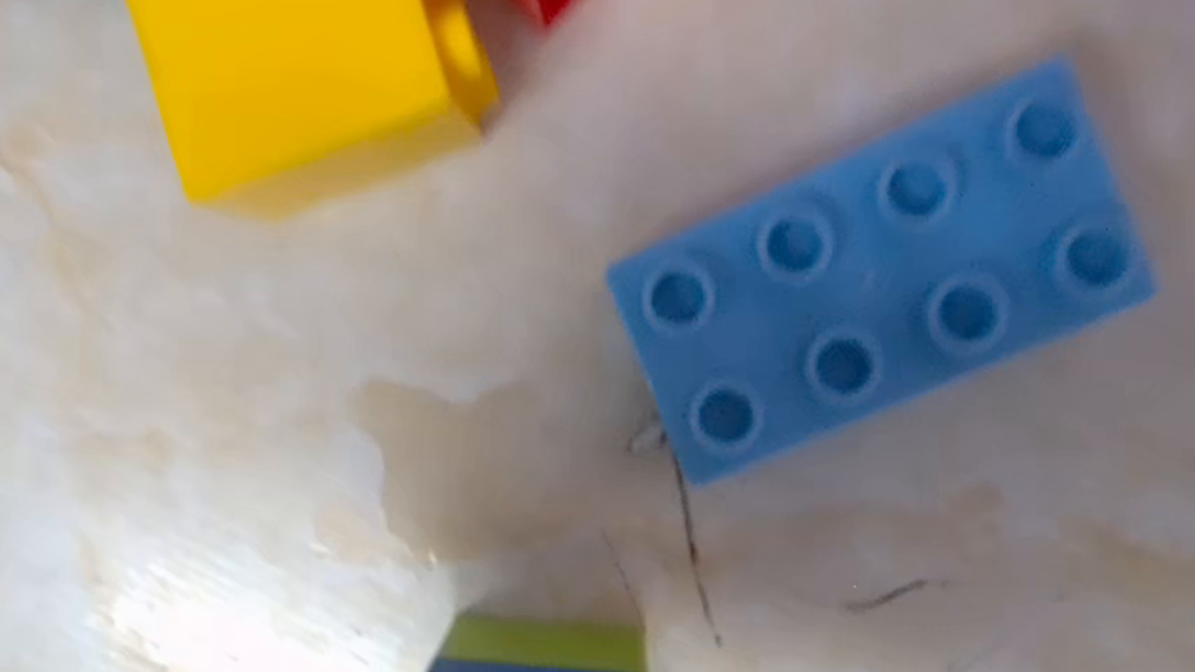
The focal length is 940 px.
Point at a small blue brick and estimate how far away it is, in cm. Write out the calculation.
Location: (942, 249)
Endpoints: (833, 163), (927, 389)
Size in the image = √((927 − 833)² + (389 − 163)²) = 245 px
Real size ≈ 3.1 cm
Depth = focal length × real size ÷ size in the image = 940 × 3.1 ÷ 245 = 11.9 cm
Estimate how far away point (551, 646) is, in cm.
14.4
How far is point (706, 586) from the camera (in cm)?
15.0
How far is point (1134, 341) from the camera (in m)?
0.138
